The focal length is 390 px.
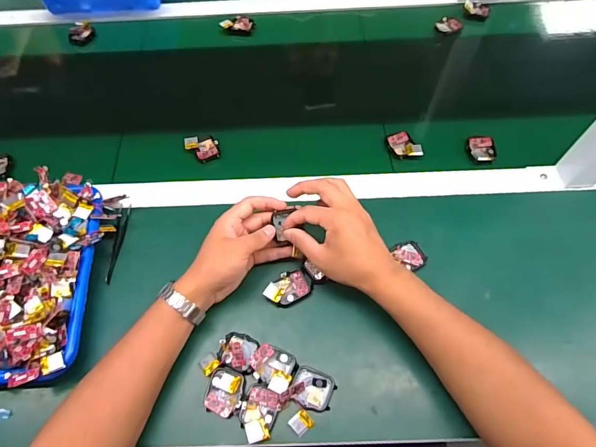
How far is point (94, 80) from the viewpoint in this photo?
118.8 centimetres

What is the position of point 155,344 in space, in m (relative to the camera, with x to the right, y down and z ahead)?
(-0.146, 0.123, 0.386)

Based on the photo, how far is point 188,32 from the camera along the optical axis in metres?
0.755

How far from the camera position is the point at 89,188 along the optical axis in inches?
19.31

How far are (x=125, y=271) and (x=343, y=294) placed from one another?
11.11 inches

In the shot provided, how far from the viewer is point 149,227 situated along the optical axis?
1.750 feet

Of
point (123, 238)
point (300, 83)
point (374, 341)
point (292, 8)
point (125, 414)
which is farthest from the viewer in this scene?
point (300, 83)

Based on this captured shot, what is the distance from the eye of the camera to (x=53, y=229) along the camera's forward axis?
17.95 inches

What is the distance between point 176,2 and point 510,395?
0.831 meters

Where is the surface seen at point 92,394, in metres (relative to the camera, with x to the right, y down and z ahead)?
(-0.194, 0.161, 0.354)

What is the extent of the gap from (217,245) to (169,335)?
0.106 meters

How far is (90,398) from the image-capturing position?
1.153 feet

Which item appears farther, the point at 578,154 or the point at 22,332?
the point at 578,154

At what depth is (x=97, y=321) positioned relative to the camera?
1.478ft

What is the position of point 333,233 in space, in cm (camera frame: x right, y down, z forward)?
(3.7, 1.1, 40.4)

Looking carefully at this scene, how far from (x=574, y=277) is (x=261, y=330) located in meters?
0.373

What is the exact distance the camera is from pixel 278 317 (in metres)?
0.455

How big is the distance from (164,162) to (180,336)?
276 mm

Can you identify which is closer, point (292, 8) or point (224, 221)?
point (224, 221)

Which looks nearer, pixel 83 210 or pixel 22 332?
pixel 22 332

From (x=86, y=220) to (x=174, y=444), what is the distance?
28.4 centimetres

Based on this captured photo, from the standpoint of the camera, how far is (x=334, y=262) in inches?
16.26

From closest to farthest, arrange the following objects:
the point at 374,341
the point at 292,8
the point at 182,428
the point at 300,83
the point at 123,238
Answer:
the point at 182,428 → the point at 374,341 → the point at 123,238 → the point at 292,8 → the point at 300,83
